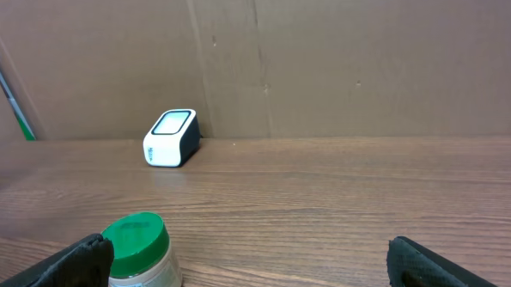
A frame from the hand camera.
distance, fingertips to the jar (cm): 21
